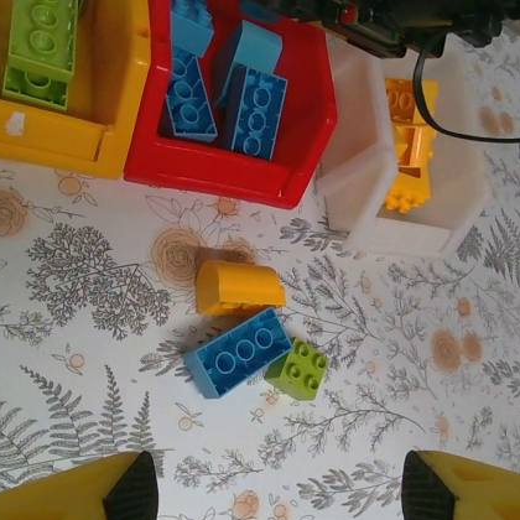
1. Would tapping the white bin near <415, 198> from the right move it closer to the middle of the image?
Yes
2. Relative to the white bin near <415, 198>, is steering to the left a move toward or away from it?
Away from
